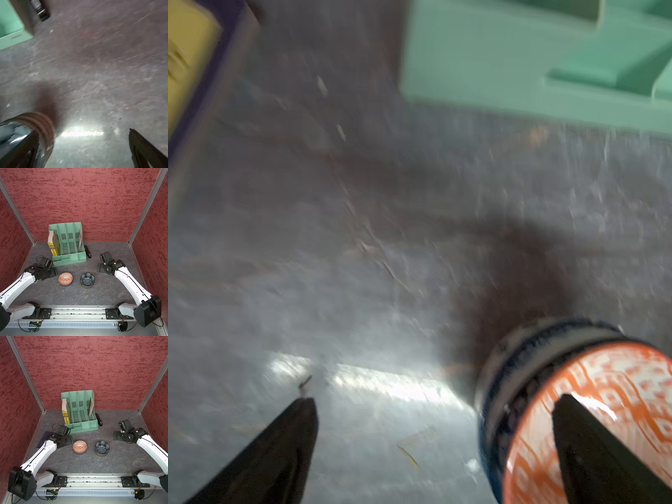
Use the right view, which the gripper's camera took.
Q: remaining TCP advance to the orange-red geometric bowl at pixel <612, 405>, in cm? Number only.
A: 3
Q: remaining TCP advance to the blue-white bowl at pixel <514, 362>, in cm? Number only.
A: 5
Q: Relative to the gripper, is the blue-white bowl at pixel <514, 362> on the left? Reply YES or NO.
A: NO.
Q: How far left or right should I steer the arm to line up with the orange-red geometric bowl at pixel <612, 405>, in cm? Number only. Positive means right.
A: +9
